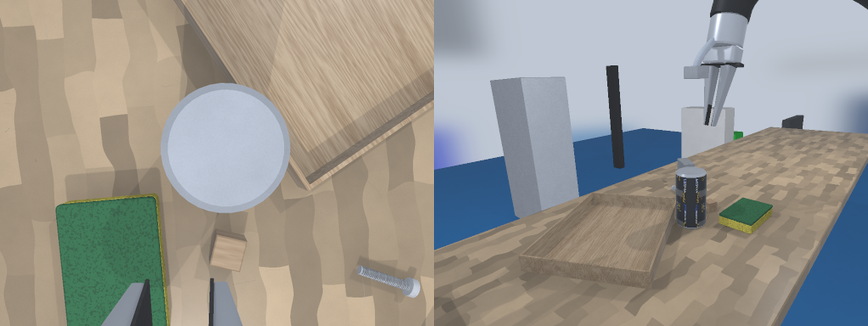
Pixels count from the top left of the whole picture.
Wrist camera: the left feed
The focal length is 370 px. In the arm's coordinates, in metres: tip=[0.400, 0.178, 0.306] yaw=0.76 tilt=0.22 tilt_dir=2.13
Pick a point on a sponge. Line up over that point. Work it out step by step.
Sponge: at (110, 255)
Where the gripper would land: (195, 195)
Gap right in the image ≈ -0.063 m
Gap up in the image ≈ -0.041 m
Image right, in the arm's axes = (cos(yaw), sin(yaw)) = (cos(0.76), sin(0.76)) = (0.725, 0.689)
Image up, in the arm's axes = (-sin(yaw), cos(yaw)) = (-0.689, 0.725)
Move = gap right · image right + gap up · image up = -0.063 · (0.725, 0.689) + (-0.041) · (-0.689, 0.725) = (-0.017, -0.073) m
Goal = tip + move = (0.400, 0.178) + (-0.017, -0.073) = (0.383, 0.105) m
Length of the move = √((-0.017)² + (-0.073)²) = 0.075 m
Already lined up (within 0.02 m)? 0.075 ≥ 0.02, so no
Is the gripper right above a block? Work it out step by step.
Block: at (227, 250)
Where the gripper would land: (195, 195)
Gap right in the image ≈ 0.024 m
Gap up in the image ≈ -0.040 m
Image right, in the arm's axes = (cos(yaw), sin(yaw)) = (cos(0.76), sin(0.76)) = (0.725, 0.689)
Image up, in the arm's axes = (-sin(yaw), cos(yaw)) = (-0.689, 0.725)
Move = gap right · image right + gap up · image up = 0.024 · (0.725, 0.689) + (-0.040) · (-0.689, 0.725) = (0.045, -0.012) m
Goal = tip + move = (0.400, 0.178) + (0.045, -0.012) = (0.445, 0.166) m
Length of the move = √(0.045² + (-0.012)²) = 0.047 m
Lined up (within 0.02 m)? 0.047 ≥ 0.02, so no
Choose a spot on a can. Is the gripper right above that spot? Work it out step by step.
Can: at (225, 147)
Where the gripper would land: (195, 195)
Gap right in the image ≈ 0.017 m
Gap up in the image ≈ 0.039 m
Image right, in the arm's axes = (cos(yaw), sin(yaw)) = (cos(0.76), sin(0.76)) = (0.725, 0.689)
Image up, in the arm's axes = (-sin(yaw), cos(yaw)) = (-0.689, 0.725)
Move = gap right · image right + gap up · image up = 0.017 · (0.725, 0.689) + 0.039 · (-0.689, 0.725) = (-0.015, 0.040) m
Goal = tip + move = (0.400, 0.178) + (-0.015, 0.040) = (0.385, 0.218) m
Length of the move = √((-0.015)² + 0.040²) = 0.043 m
Lined up (within 0.02 m)? 0.043 ≥ 0.02, so no
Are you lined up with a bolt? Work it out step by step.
Bolt: at (405, 285)
Where the gripper would land: (195, 195)
Gap right in the image ≈ 0.172 m
Gap up in the image ≈ -0.076 m
Image right, in the arm's axes = (cos(yaw), sin(yaw)) = (cos(0.76), sin(0.76)) = (0.725, 0.689)
Image up, in the arm's axes = (-sin(yaw), cos(yaw)) = (-0.689, 0.725)
Move = gap right · image right + gap up · image up = 0.172 · (0.725, 0.689) + (-0.076) · (-0.689, 0.725) = (0.177, 0.063) m
Goal = tip + move = (0.400, 0.178) + (0.177, 0.063) = (0.577, 0.241) m
Length of the move = √(0.177² + 0.063²) = 0.188 m
Lined up (within 0.02 m)? 0.188 ≥ 0.02, so no
